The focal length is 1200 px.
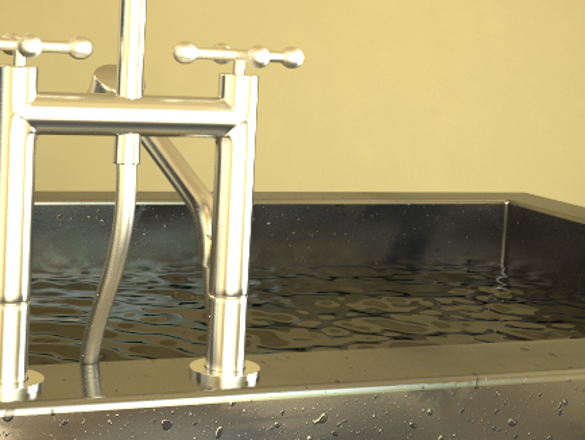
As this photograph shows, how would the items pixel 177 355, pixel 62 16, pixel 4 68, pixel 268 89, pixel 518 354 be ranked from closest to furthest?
pixel 4 68 < pixel 518 354 < pixel 177 355 < pixel 62 16 < pixel 268 89

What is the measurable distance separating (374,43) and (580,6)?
0.95 meters

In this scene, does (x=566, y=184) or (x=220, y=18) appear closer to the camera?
(x=220, y=18)

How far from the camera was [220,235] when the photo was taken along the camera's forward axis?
2.91 feet

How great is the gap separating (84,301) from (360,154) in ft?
10.0

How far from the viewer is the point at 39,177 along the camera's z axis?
13.6 ft

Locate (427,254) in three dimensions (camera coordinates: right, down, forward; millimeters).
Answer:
(228, 57, 2031)

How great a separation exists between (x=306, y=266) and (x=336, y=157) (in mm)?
2641

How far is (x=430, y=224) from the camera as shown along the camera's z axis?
2026 millimetres

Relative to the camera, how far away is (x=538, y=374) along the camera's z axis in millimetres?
965

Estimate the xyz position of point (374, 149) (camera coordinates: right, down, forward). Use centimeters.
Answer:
(32, -27, 462)

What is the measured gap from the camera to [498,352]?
1.02 metres

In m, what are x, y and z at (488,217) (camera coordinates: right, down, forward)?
(0.34, 0.00, 2.07)

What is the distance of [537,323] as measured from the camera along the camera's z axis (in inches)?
64.7

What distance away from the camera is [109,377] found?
0.89 metres

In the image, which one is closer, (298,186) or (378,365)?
(378,365)

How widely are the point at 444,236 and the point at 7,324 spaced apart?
129 cm

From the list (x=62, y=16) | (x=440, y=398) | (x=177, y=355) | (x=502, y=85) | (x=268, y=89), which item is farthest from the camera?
(x=502, y=85)

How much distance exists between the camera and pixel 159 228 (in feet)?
6.06

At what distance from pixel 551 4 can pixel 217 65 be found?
145cm

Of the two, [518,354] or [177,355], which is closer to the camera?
[518,354]

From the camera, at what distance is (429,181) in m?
4.74

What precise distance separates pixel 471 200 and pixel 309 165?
250cm
